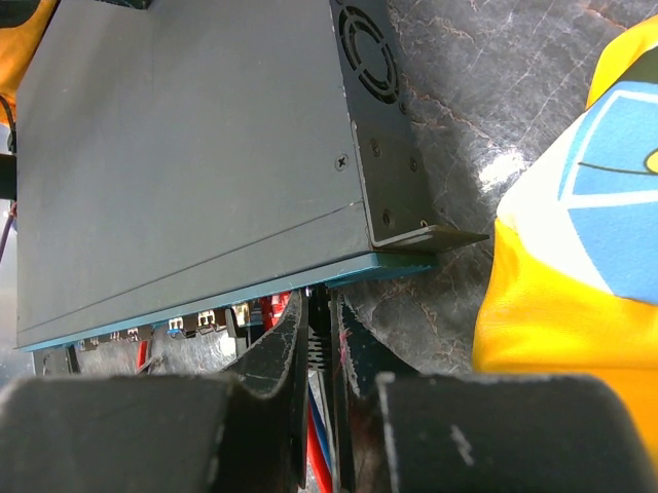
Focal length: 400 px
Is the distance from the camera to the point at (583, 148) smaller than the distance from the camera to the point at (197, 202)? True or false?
True

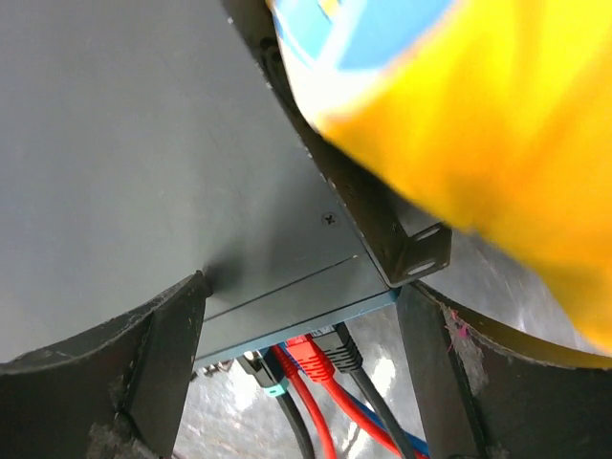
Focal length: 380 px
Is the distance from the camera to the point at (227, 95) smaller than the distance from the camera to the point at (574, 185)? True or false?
False

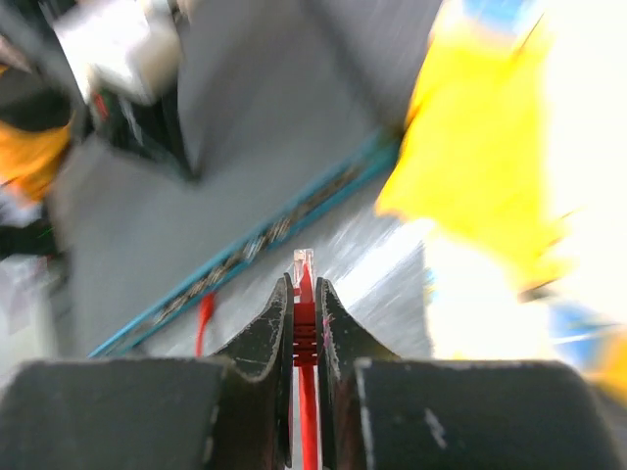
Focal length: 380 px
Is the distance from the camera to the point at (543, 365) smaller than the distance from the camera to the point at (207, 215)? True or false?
True

